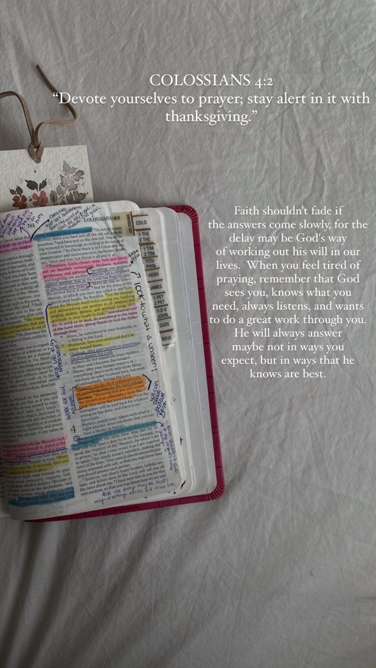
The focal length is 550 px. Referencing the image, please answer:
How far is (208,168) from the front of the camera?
1.56 ft

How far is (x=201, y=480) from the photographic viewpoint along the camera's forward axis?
1.54ft

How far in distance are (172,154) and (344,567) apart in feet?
1.29

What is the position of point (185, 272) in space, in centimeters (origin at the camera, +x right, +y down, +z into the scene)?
(0, -5, 47)

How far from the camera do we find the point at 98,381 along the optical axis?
1.44ft

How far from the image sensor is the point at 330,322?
48cm

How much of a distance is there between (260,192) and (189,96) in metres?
0.10

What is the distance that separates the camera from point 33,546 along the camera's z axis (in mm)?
471

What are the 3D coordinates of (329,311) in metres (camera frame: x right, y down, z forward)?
(0.12, -0.02, 0.48)

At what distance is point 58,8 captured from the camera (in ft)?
1.55

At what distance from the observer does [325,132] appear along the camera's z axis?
480 mm

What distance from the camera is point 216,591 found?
48 centimetres

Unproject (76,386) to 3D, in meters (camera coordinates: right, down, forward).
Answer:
(-0.09, 0.04, 0.44)

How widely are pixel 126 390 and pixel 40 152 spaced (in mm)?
209

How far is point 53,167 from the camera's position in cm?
46

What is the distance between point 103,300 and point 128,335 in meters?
0.03

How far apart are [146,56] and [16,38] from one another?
112 millimetres

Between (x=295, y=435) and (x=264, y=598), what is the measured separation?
0.48ft
